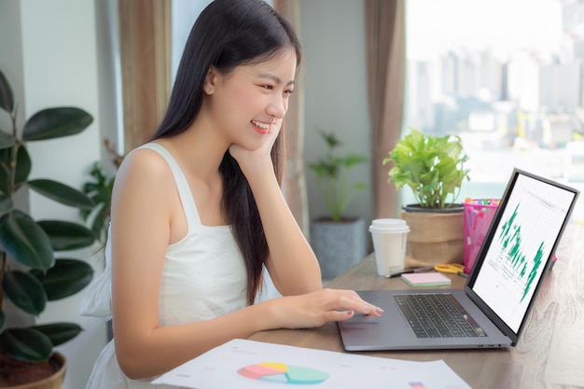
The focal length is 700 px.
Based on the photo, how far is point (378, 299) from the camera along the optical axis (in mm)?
1494

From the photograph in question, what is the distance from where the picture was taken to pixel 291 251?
1.59m

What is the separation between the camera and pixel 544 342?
48.4 inches

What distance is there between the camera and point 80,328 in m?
2.88

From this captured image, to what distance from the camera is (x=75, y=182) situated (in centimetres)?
317

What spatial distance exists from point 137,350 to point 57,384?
1.62m

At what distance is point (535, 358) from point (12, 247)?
1.99m

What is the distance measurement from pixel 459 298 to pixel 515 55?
4.03 meters

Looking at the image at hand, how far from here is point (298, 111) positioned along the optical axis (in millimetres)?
4961

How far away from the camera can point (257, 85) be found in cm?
148

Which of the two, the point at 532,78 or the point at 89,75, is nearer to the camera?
the point at 89,75

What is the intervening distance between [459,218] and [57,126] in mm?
1711

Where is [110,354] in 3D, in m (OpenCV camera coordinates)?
(-0.40, 0.36, 1.55)

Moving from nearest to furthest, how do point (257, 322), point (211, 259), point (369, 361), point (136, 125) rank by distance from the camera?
point (369, 361) < point (257, 322) < point (211, 259) < point (136, 125)

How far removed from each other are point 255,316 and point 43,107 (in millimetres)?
2017

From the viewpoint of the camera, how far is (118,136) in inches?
159

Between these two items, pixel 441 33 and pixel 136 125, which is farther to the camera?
pixel 441 33

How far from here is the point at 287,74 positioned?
151cm

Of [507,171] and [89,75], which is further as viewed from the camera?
[507,171]

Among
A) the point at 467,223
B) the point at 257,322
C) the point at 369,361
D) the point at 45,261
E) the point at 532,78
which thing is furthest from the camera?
the point at 532,78

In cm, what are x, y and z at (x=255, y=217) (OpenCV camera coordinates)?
(-9, 6, 169)

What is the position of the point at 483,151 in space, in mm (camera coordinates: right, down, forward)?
(1438, -322, 5227)

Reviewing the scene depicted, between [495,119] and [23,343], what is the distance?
3767 mm
